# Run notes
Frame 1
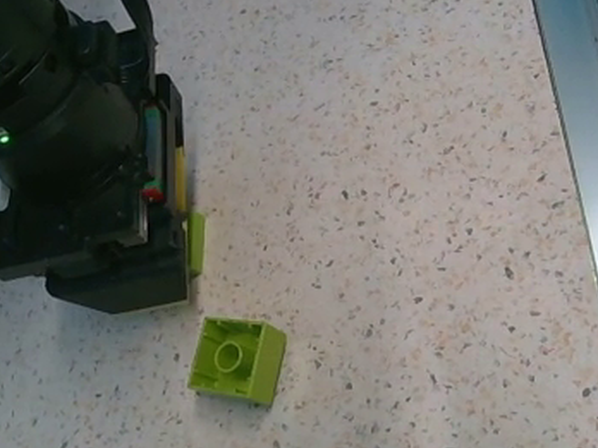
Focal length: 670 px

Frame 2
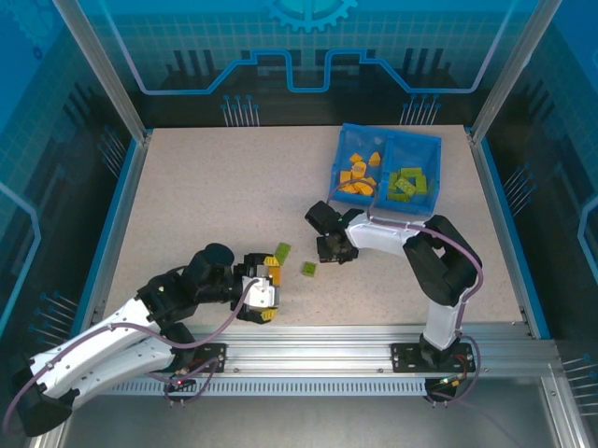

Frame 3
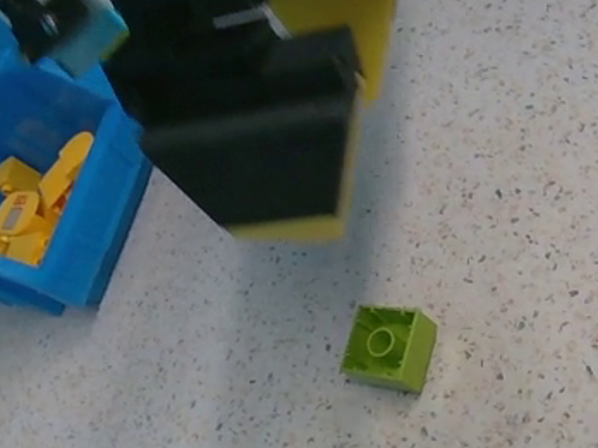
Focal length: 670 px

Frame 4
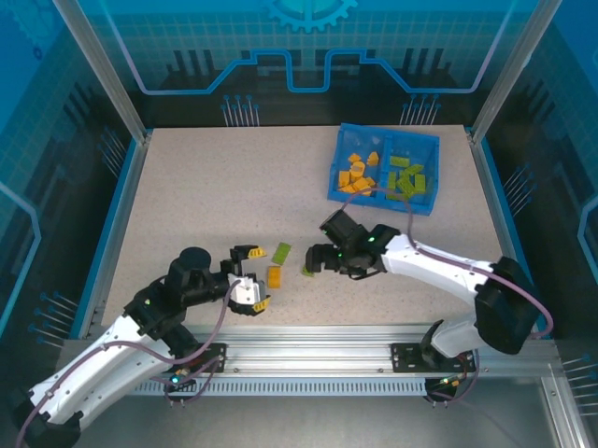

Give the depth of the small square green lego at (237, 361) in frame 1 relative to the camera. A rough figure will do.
Approx. 274 mm.

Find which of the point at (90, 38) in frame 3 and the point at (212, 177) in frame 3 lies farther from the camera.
The point at (90, 38) in frame 3.

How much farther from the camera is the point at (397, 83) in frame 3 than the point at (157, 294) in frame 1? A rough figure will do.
101 mm.

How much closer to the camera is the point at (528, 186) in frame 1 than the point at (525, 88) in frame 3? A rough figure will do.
64 mm.

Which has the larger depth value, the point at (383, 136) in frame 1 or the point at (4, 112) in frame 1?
The point at (383, 136) in frame 1.

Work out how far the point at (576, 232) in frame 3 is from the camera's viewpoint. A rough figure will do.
Approx. 280 mm.

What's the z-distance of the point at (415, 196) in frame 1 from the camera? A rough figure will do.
Approx. 293 mm.

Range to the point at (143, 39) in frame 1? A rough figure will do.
Approx. 280 mm.

